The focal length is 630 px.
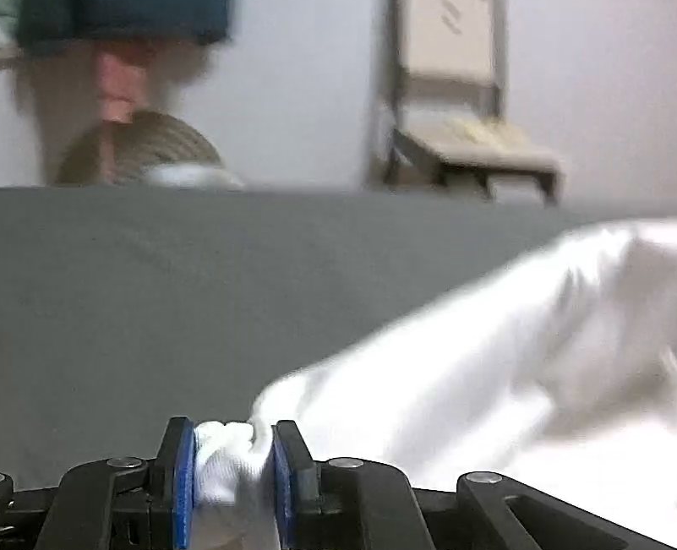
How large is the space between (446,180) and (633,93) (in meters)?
1.01

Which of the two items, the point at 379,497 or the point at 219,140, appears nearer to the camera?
the point at 379,497

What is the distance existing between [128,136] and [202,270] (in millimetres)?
1293

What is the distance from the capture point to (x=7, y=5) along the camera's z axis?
117.4cm

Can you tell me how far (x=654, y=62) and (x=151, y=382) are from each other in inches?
87.33

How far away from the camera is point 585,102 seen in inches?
79.21

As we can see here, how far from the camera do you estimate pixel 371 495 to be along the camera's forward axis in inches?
3.52

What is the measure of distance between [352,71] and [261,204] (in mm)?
1253

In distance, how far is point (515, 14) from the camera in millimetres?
1870

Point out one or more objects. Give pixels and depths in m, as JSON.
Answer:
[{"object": "shared grey bed", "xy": [30, 303], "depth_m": 0.443}]

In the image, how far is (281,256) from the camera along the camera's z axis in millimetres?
582

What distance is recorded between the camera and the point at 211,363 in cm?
40.1

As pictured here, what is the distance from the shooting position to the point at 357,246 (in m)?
0.63

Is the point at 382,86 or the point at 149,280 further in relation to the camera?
the point at 382,86

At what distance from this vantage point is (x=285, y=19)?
174.9cm

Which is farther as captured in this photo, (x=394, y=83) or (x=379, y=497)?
(x=394, y=83)

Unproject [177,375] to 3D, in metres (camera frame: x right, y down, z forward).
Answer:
(-0.099, 0.062, 0.382)

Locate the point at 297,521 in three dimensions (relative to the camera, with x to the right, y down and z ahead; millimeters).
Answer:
(-6, 39, 95)
